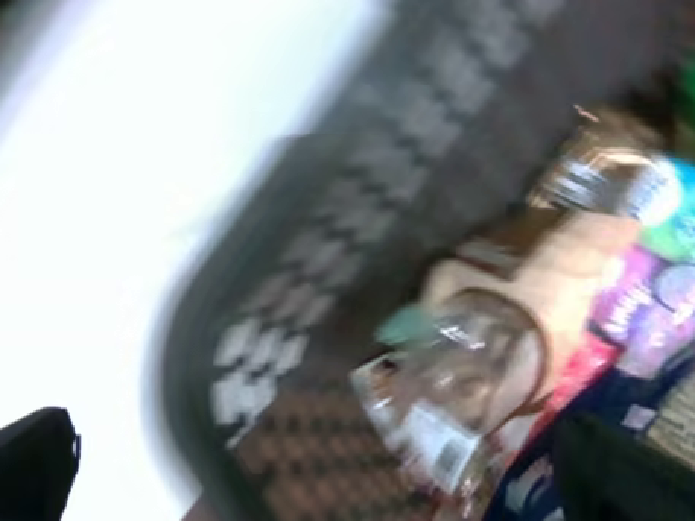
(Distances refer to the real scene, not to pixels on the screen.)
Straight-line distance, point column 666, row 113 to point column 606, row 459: 0.38 m.
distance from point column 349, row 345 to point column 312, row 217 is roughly 0.11 m
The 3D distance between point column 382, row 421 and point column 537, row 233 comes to 0.17 m.
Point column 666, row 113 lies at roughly 0.38 m from the camera.
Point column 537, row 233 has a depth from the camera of 0.33 m.
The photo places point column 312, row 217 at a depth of 0.31 m.
